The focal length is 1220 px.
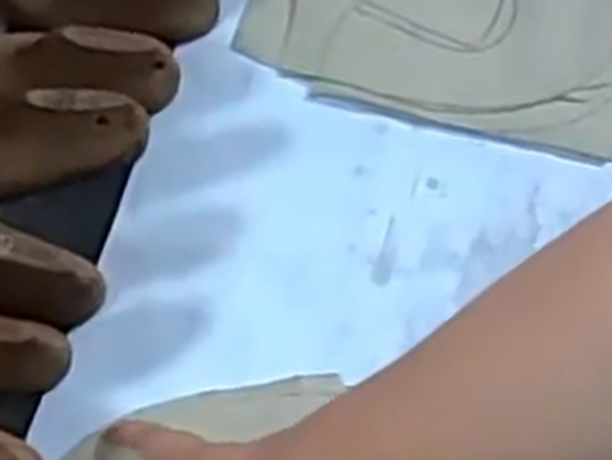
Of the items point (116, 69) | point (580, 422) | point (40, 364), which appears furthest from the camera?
point (116, 69)

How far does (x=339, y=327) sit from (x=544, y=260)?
0.225 metres

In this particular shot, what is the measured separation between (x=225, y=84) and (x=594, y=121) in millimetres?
229

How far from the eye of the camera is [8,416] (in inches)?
27.36

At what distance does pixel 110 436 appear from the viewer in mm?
670

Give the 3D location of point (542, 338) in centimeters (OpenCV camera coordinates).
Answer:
(9.5, 4.4, 48.4)

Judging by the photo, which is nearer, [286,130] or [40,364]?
[40,364]

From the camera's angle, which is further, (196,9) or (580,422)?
(196,9)

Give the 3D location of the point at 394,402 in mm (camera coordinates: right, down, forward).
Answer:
(38, 75, 528)

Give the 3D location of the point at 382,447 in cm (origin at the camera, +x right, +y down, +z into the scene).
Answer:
(3.4, 9.6, 53.5)

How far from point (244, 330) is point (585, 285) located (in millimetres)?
276

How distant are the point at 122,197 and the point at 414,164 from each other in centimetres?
17.4

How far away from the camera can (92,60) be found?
739 millimetres

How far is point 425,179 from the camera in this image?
0.728m

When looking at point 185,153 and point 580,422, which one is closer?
point 580,422

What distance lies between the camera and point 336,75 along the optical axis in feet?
2.511

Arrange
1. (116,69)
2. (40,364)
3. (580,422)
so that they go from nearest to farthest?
(580,422)
(40,364)
(116,69)

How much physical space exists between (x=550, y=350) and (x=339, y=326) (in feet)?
0.758

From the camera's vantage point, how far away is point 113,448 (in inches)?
26.04

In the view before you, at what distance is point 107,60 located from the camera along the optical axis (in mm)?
741

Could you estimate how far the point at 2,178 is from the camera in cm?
73.8

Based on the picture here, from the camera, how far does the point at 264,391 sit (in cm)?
67.3
